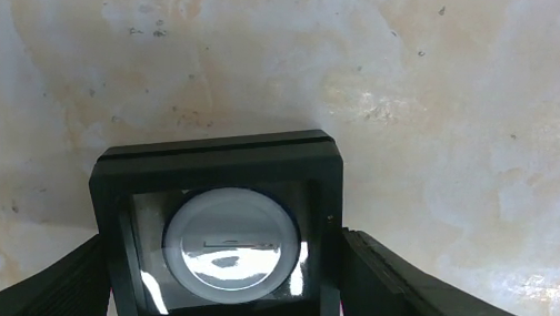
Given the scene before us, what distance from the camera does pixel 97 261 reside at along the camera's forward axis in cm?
12.3

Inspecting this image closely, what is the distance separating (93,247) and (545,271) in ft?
0.516

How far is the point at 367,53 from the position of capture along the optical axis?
146 millimetres

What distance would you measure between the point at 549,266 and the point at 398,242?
0.059m

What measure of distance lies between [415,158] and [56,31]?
115 millimetres

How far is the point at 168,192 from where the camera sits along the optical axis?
0.140 meters

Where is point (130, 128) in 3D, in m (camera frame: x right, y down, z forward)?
(-0.045, -0.009, 0.142)

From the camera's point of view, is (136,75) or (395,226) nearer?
(136,75)

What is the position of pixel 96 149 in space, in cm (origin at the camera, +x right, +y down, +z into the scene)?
(-5.7, -0.3, 14.3)

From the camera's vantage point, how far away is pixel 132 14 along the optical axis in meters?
0.132

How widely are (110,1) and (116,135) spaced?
39 mm

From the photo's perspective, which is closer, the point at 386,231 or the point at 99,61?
the point at 99,61

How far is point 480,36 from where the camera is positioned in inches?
5.85

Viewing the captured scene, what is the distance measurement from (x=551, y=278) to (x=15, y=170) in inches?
7.49

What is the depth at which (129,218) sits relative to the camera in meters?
0.136

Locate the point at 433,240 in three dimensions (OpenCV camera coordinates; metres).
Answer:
(0.053, 0.029, 0.171)

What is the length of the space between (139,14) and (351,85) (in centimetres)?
6.5

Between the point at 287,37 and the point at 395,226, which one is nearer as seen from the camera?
the point at 287,37

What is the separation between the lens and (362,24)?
0.468ft

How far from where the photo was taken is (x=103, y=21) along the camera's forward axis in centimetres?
13.2

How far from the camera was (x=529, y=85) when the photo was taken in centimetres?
15.6
